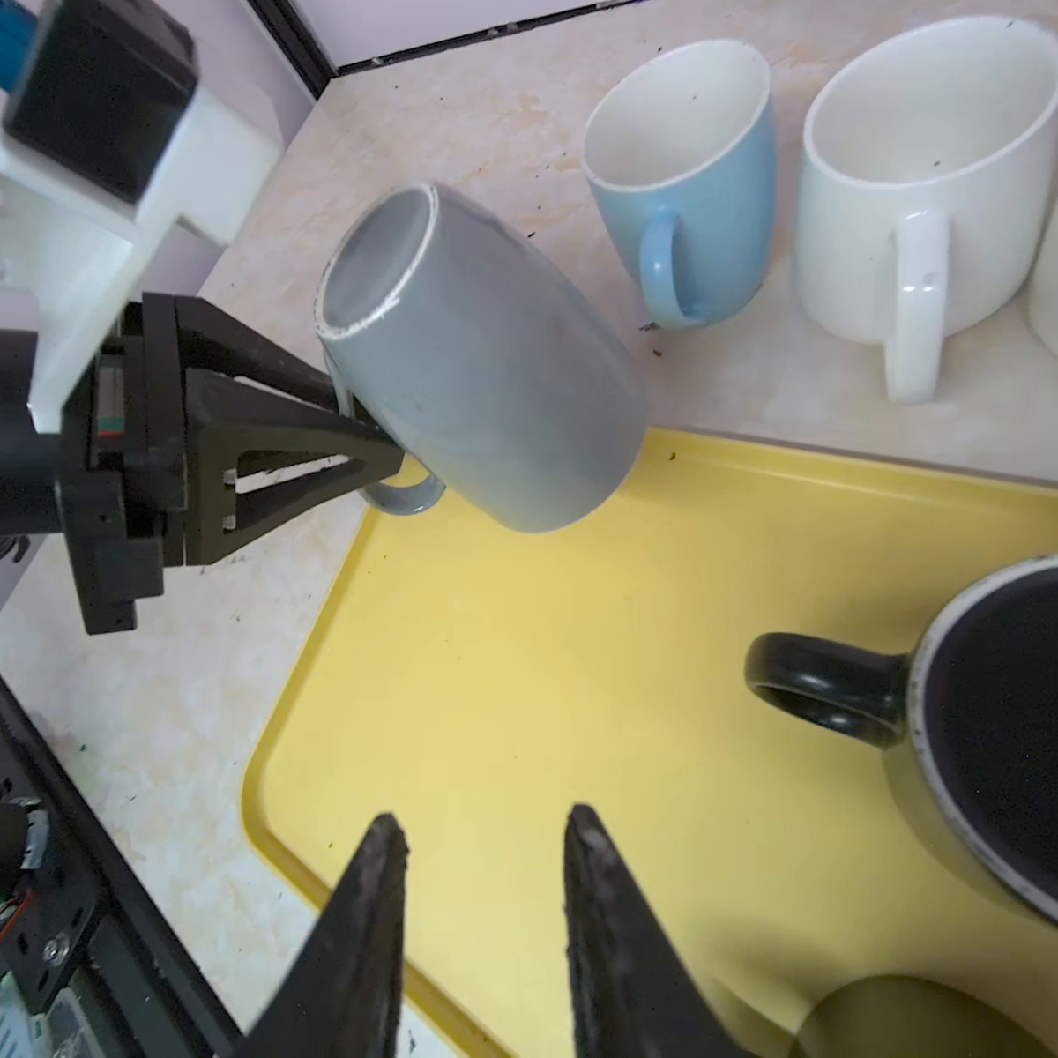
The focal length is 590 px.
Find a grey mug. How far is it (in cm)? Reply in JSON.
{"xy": [483, 385], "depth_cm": 18.1}
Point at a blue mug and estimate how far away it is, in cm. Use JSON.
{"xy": [690, 182], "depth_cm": 24.5}
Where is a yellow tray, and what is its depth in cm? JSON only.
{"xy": [527, 685], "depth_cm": 29.9}
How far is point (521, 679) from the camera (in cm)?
30.1
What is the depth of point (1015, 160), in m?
0.20
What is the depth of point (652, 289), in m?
0.25
